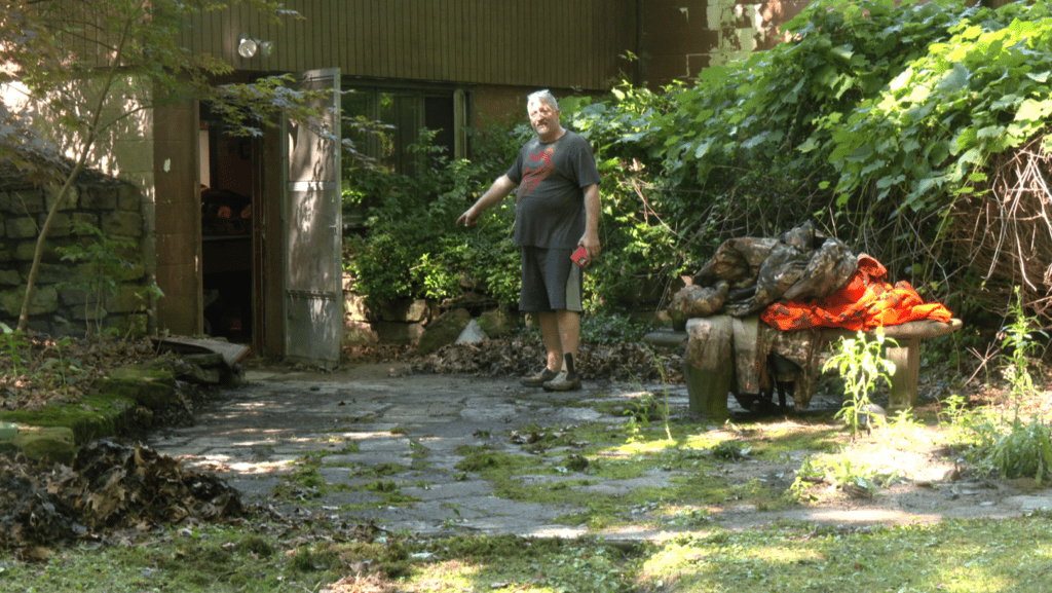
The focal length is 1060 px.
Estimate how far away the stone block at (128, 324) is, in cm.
945.3
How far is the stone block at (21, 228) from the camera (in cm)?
921.1
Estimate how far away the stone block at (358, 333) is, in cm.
1130.5
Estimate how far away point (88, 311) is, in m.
9.328
